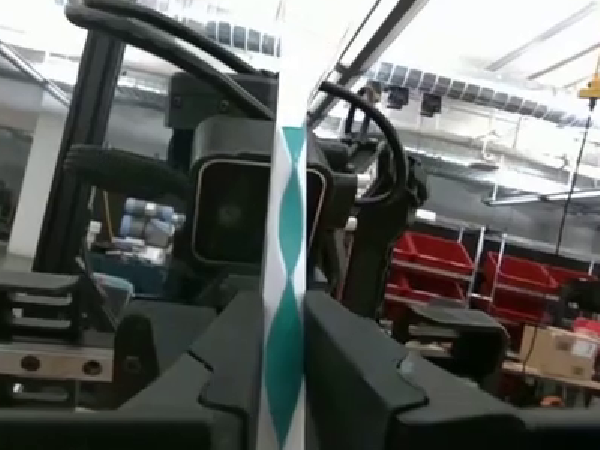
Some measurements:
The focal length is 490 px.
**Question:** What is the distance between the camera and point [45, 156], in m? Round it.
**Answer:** 4.62 meters.

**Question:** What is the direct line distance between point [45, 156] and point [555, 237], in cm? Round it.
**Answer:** 501 centimeters.

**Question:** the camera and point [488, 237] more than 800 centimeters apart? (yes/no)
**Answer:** No.

